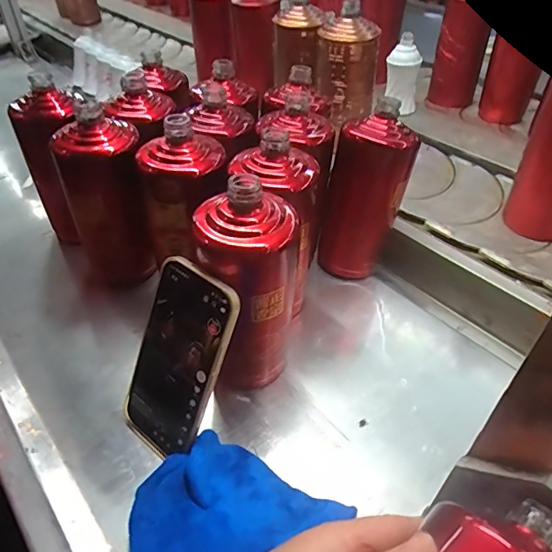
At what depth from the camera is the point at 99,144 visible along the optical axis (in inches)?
17.51

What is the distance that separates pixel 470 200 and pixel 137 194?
1.391 ft

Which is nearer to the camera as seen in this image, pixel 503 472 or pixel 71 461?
pixel 503 472

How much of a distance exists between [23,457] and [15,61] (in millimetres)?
973

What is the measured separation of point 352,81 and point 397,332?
13.92 inches

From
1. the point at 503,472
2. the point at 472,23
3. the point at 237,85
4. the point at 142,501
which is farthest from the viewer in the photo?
the point at 472,23

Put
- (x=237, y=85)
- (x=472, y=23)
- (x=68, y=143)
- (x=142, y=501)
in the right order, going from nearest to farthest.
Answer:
(x=142, y=501), (x=68, y=143), (x=237, y=85), (x=472, y=23)

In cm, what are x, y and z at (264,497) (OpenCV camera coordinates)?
(-0.8, 15.9, 32.7)

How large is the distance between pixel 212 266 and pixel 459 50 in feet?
2.045

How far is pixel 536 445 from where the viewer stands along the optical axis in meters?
0.244

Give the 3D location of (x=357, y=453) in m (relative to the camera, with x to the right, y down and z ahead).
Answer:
(0.070, 0.152, 0.390)

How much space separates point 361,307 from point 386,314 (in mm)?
29

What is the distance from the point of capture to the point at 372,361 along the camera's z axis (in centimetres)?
46.2

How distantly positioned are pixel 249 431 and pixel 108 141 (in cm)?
30.7

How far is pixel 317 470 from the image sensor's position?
379mm

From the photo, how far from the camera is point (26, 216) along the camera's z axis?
50.76 inches

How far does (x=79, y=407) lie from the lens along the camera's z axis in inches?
16.52

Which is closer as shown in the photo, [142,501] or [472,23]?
[142,501]

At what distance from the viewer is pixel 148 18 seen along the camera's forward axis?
4.319 feet

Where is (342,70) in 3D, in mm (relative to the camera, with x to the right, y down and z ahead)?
(89, -276, 613)

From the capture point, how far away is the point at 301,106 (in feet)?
1.513

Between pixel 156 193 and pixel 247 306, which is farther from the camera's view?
pixel 156 193

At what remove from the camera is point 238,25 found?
30.19 inches
